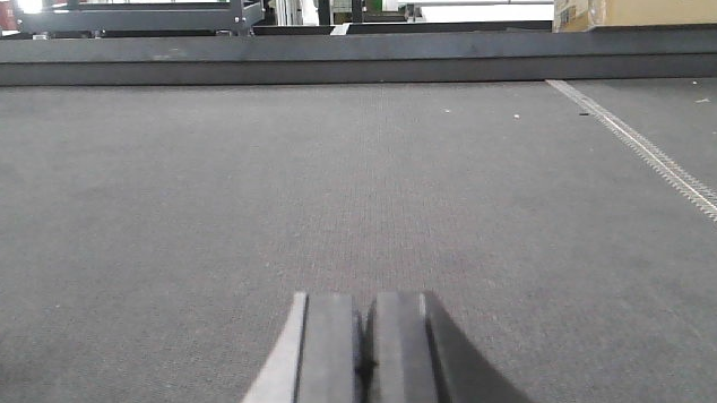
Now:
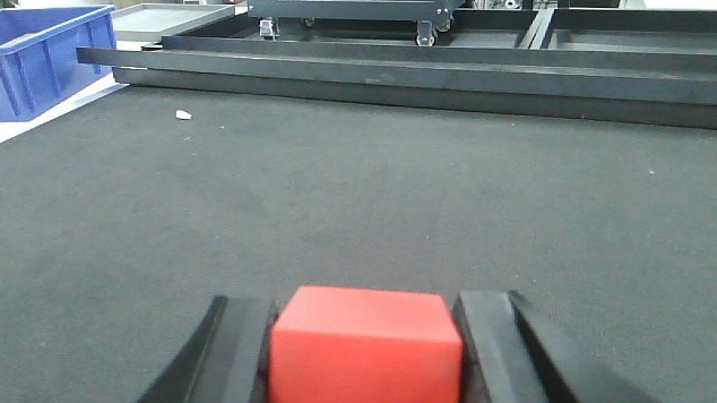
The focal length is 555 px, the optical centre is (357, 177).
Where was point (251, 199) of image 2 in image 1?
[2, 169]
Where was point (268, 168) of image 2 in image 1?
[28, 141]
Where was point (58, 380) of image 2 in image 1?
out of view
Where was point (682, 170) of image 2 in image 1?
[473, 107]
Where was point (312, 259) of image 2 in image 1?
[82, 210]
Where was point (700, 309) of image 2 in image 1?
[506, 194]
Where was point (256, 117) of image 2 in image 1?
[16, 102]
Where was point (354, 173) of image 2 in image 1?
[141, 137]
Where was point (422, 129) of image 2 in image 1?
[221, 99]
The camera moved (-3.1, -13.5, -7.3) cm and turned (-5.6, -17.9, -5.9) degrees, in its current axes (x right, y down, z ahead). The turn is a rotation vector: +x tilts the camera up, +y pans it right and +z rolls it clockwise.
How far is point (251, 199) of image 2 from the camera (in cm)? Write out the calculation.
Match in image 1: (2, 169)
Lens distortion: small
With the camera's turn undone = (2, 169) rotated by (5.6, 17.9, 5.9) degrees = (214, 95)
Parallax in y = 95 - 199 = -104 px
Pixels from centre = 95 - 177 = -82 px
Depth = (focal length · move down - pixels from centre · move ahead) / parallax = (555 · (-13.5) - (-82) · (-7.3)) / (-104) = (-7492.5 - 598.6) / (-104) = -8091.1 / (-104) = 77.8 cm
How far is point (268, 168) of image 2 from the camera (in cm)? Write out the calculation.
Match in image 1: (28, 141)
Lens distortion: small
With the camera's turn undone = (28, 141) rotated by (5.6, 17.9, 5.9) degrees = (236, 71)
Parallax in y = 71 - 168 = -97 px
Pixels from centre = 71 - 177 = -106 px
Depth = (focal length · move down - pixels from centre · move ahead) / parallax = (555 · (-13.5) - (-106) · (-7.3)) / (-97) = (-7492.5 - 773.8) / (-97) = -8266.3 / (-97) = 85.2 cm
